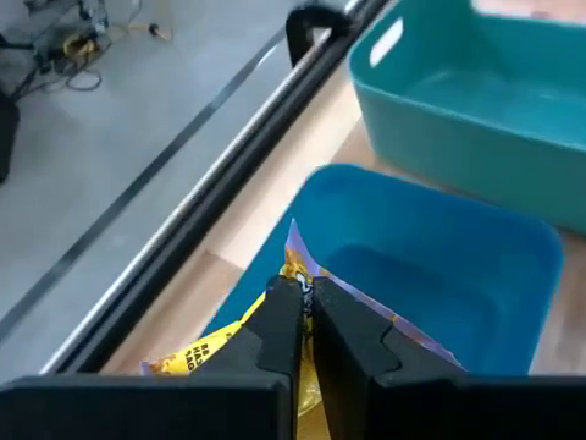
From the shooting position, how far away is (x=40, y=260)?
146.5 cm

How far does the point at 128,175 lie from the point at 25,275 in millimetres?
560

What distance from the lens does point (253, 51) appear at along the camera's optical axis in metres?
2.028

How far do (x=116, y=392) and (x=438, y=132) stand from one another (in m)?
0.228

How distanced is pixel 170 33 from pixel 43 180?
1.182 m

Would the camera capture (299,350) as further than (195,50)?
No

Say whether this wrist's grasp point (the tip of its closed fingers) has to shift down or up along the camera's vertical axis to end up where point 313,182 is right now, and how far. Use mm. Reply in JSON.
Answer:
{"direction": "up", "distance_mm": 41}

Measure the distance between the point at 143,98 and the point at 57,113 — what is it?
52.4 cm

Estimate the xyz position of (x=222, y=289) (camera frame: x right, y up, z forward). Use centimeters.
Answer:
(-4.9, -4.8, 27.0)

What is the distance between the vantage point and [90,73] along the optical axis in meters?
2.263

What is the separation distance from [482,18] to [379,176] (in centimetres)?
18.4

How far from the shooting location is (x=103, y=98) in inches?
81.58

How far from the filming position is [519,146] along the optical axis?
20.3 cm

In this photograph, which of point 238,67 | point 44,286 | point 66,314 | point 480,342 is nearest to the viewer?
point 480,342

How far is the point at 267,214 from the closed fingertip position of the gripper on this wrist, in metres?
0.193

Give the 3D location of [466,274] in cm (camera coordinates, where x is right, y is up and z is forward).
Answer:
(9.8, -3.1, 22.8)

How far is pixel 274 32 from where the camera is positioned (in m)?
2.094

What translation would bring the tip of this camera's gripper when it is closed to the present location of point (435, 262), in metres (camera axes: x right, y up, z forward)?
(0.079, -0.005, 0.126)

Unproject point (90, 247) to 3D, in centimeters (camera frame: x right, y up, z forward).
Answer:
(-77.0, -10.4, 145.6)

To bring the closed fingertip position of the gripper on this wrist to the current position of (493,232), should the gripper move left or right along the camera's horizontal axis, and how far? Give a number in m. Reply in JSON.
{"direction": "right", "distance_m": 0.095}

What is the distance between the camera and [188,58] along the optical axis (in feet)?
7.014

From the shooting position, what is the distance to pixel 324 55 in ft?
1.219

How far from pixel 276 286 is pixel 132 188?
1.651 m

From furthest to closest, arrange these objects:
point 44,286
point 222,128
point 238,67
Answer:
point 238,67 > point 222,128 > point 44,286

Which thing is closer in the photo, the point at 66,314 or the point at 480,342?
the point at 480,342

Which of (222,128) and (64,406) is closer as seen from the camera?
(64,406)

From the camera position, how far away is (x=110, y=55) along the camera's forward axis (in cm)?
234.4
